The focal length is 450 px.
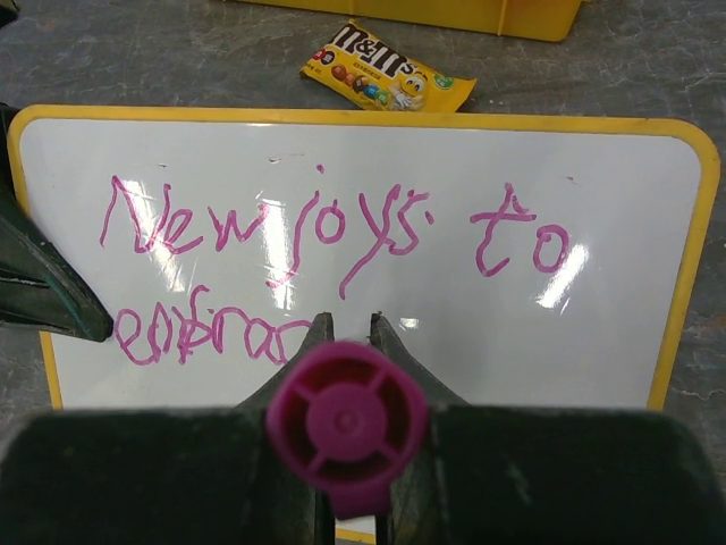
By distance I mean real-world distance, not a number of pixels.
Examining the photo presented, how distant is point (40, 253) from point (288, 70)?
25.1 cm

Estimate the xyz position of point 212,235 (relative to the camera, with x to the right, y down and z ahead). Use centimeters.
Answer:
(-6.7, -1.7, 20.0)

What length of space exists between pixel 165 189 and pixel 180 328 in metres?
0.067

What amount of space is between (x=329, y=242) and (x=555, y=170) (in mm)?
93

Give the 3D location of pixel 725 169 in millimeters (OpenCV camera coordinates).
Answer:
(243, -69, 292)

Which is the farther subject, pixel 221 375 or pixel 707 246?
pixel 707 246

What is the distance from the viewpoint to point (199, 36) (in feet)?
1.327

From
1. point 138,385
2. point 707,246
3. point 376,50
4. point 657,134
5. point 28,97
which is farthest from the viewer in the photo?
point 28,97

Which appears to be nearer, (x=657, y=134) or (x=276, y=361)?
(x=657, y=134)

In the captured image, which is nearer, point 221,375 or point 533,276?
point 533,276

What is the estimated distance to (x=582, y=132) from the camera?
0.528ft

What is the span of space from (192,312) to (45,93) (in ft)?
1.134

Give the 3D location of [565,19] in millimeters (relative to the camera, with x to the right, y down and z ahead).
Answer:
(149, -185, 320)

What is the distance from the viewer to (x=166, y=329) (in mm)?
217

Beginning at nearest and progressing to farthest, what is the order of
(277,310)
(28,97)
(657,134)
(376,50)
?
1. (657,134)
2. (277,310)
3. (376,50)
4. (28,97)

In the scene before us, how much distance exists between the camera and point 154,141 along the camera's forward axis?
19.4 centimetres

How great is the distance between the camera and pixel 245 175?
0.621ft

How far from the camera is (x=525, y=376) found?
0.600 feet

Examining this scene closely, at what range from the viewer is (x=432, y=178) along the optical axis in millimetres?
174

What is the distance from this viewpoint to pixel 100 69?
1.344 feet

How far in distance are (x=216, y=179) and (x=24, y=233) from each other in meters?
0.097

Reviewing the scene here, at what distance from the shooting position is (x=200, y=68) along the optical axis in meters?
0.391

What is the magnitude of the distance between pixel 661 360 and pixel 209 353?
197 millimetres
